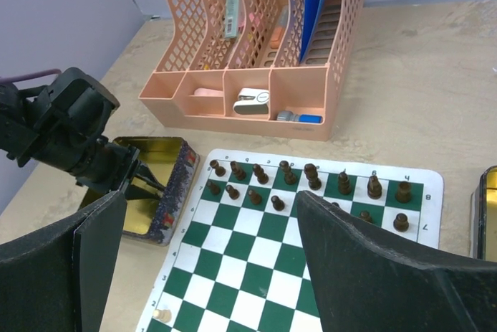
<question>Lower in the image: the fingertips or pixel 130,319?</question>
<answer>pixel 130,319</answer>
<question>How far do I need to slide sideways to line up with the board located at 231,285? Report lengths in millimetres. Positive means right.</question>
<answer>25</answer>
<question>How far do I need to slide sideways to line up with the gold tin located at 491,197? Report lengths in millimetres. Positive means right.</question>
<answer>270</answer>
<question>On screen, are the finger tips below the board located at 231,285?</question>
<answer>no</answer>
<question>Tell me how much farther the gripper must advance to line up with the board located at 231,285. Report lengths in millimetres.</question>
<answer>49</answer>
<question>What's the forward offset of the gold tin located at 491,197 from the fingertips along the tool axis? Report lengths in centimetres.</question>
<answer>7.9</answer>
